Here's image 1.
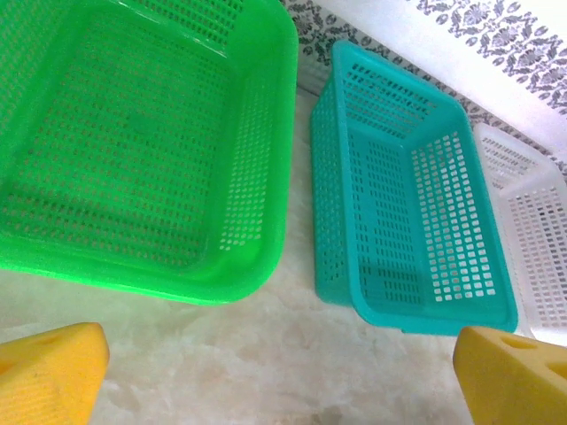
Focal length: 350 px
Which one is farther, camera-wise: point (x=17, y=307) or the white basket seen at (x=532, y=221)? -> The farther one is the white basket seen at (x=532, y=221).
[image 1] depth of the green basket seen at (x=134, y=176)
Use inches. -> Approximately 13.8 in.
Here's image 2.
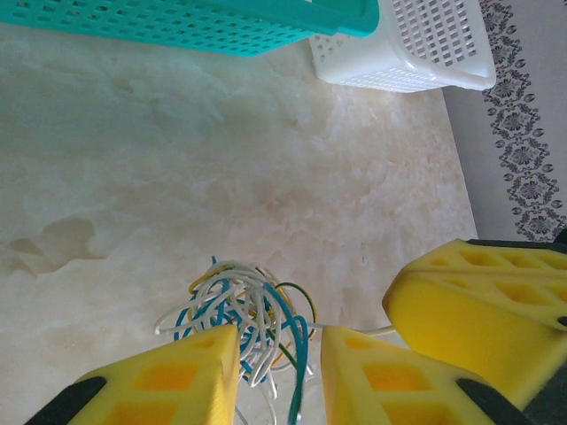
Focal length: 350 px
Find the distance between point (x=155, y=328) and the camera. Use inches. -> Depth: 8.3 in.
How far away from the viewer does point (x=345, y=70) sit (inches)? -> About 13.0 in from the camera.
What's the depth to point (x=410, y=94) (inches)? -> About 19.9 in from the camera.
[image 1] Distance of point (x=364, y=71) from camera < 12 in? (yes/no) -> no
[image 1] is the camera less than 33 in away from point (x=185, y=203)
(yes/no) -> yes
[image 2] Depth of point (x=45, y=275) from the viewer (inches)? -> Close to 7.1 in.
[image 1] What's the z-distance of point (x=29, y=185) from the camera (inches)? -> Point (x=29, y=185) sits about 11.9 in away.
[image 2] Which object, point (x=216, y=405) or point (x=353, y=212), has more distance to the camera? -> That's point (x=353, y=212).
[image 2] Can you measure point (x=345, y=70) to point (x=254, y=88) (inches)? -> Best guess: 3.7 in.
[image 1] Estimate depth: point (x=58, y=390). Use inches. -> The depth is 3.0 in.
